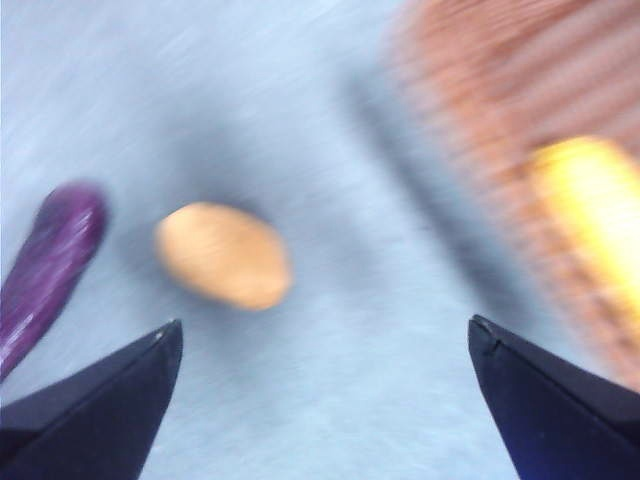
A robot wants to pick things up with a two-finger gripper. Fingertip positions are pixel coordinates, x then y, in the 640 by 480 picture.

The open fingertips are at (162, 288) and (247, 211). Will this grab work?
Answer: Yes

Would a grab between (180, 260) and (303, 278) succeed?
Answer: No

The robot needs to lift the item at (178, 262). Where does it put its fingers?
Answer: [[197, 308], [251, 218]]

